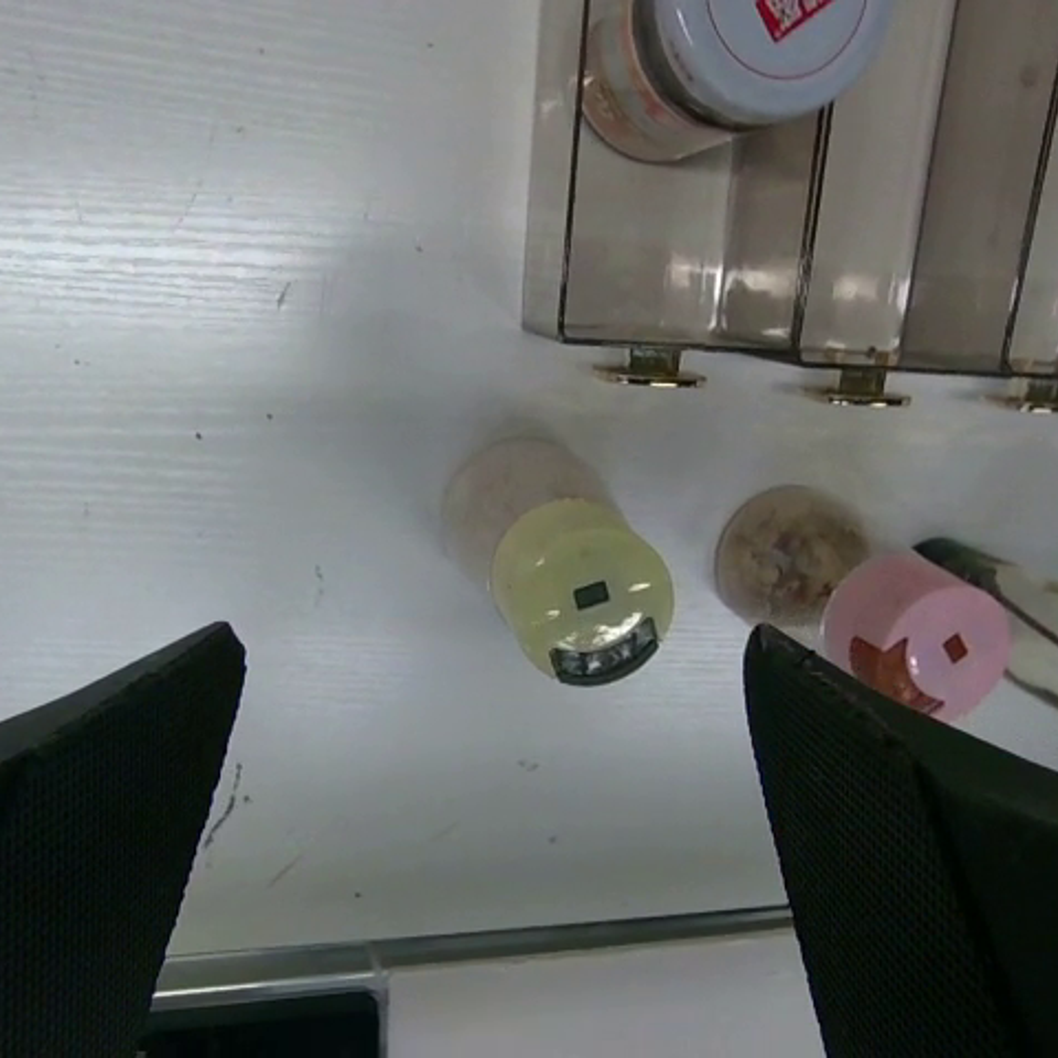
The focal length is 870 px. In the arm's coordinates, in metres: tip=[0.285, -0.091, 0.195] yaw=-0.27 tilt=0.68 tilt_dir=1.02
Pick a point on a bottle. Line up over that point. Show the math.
Bottle: at (686, 76)
Where the gripper would land: (401, 468)
Gap right in the image ~ 0.068 m
Gap up in the image ~ 0.115 m
Image right, in the arm's axes = (cos(yaw), sin(yaw)) = (cos(-0.27), sin(-0.27)) = (0.964, -0.267)
Image up, in the arm's axes = (-sin(yaw), cos(yaw)) = (0.267, 0.964)
Move = gap right * image right + gap up * image up = 0.068 * (0.964, -0.267) + 0.115 * (0.267, 0.964) = (0.096, 0.093) m
New position = tip + move = (0.285, -0.091) + (0.096, 0.093) = (0.381, 0.002) m
Distance to move = sqrt(0.096**2 + 0.093**2) = 0.134 m
Already lined up (within 0.02 m)? 0.134 >= 0.02, so no
